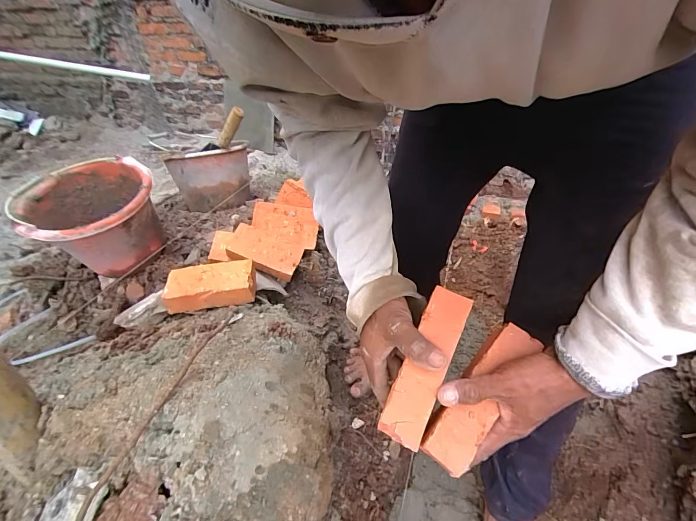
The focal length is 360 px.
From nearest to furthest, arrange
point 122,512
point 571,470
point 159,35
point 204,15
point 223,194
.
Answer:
point 204,15
point 122,512
point 571,470
point 223,194
point 159,35

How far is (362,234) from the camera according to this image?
397 mm

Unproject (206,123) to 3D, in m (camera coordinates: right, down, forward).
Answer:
(-0.819, -0.792, 2.097)

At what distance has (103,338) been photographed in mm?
761

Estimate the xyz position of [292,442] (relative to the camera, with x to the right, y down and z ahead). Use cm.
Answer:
(-5.7, 18.8, 37.4)

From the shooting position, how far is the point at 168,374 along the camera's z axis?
407 millimetres

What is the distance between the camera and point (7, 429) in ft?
1.270

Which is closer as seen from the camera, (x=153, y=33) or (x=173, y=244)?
(x=173, y=244)

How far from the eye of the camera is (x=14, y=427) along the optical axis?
1.286 feet

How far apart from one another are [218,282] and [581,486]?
2.336 feet

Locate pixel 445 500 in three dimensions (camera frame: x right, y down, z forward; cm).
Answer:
(18.5, 45.6, 68.8)

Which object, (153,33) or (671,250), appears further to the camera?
(153,33)

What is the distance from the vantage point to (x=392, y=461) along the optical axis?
28.36 inches

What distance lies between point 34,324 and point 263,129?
134.7 cm

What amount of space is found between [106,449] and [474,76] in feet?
1.559

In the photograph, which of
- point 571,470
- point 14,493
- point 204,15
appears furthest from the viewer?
point 571,470

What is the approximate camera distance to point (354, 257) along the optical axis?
0.395 metres

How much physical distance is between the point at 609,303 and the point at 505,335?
0.103m

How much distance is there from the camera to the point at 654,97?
0.378m

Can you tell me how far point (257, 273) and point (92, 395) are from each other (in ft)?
1.204

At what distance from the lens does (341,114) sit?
36.3cm

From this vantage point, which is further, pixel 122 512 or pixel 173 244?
pixel 173 244

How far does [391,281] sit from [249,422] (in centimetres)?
20.4
